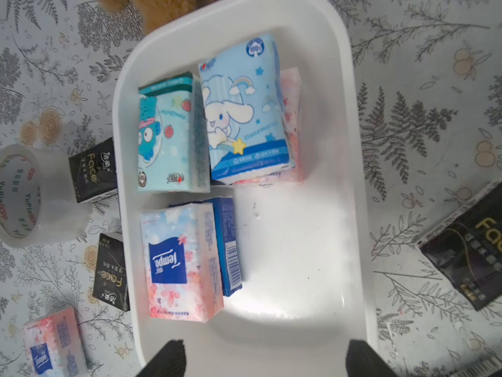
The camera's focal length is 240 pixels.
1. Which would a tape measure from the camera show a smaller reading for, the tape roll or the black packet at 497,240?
the black packet
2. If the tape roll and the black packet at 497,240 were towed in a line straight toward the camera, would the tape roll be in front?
no
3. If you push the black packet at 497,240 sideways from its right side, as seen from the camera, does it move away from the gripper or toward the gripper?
toward the gripper
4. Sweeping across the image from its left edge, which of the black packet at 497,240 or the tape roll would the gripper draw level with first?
the tape roll
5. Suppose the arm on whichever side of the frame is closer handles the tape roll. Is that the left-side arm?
yes
